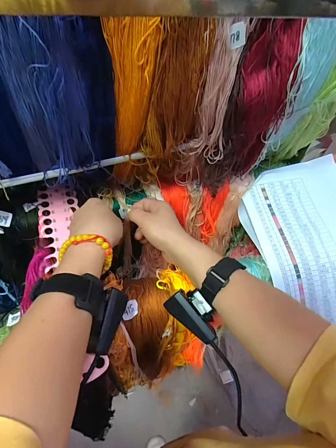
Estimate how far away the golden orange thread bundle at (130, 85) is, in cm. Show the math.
Endpoints: (122, 17), (138, 150)
True span ≈ 14.7 cm
Span in the image = sqrt((138 - 122)^2 + (150 - 17)^2) = 134 px
Focal length ≈ 250 px
Depth = focal length * true span / span in the image = 250 * 14.7 / 134 = 27.4 cm
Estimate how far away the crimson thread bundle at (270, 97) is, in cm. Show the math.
Endpoints: (268, 19), (244, 174)
True span ≈ 20.8 cm
Span in the image = sqrt((268 - 244)^2 + (174 - 19)^2) = 157 px
Depth = focal length * true span / span in the image = 250 * 20.8 / 157 = 33.1 cm
